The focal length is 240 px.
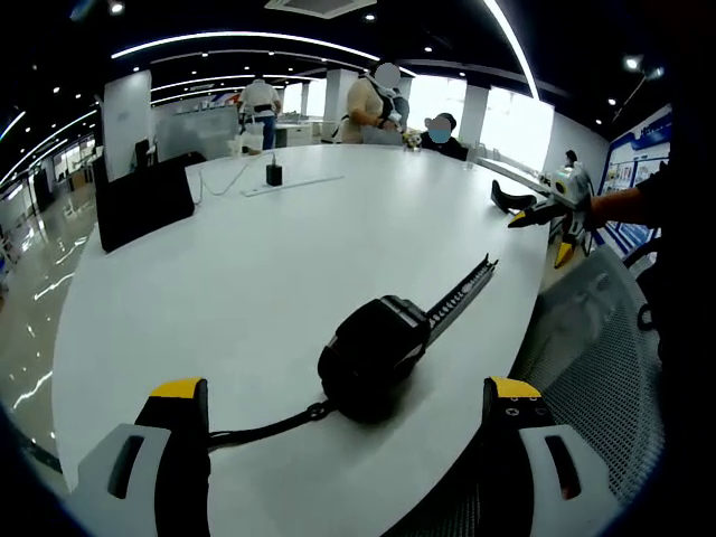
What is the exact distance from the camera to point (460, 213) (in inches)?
22.80

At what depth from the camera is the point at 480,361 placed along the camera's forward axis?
22.2 centimetres

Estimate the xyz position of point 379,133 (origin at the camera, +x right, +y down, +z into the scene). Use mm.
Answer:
(193, -995, 1493)

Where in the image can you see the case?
[371, 352]

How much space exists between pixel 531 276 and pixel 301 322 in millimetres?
432

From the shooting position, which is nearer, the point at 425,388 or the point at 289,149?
the point at 425,388

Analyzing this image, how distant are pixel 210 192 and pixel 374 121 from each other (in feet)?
4.290

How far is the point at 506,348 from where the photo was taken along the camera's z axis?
23.7 cm

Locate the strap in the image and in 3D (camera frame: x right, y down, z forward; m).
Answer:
[266, 430], at (-0.067, 0.124, 0.147)

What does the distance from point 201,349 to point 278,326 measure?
87mm

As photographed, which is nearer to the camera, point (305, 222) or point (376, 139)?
point (305, 222)

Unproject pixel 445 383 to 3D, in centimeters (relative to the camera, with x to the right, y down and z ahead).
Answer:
(9.1, 10.9, 20.2)

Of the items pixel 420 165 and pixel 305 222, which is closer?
pixel 305 222

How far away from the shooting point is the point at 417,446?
15.2 cm

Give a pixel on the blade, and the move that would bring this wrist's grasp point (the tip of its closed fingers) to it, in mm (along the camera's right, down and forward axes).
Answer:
[459, 295], offset (133, -28, 167)

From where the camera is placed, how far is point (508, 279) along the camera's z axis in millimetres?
354

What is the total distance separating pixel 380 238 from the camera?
0.406m

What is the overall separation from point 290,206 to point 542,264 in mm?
587

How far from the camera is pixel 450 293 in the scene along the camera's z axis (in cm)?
28.6

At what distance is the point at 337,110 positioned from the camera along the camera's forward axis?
526.4cm
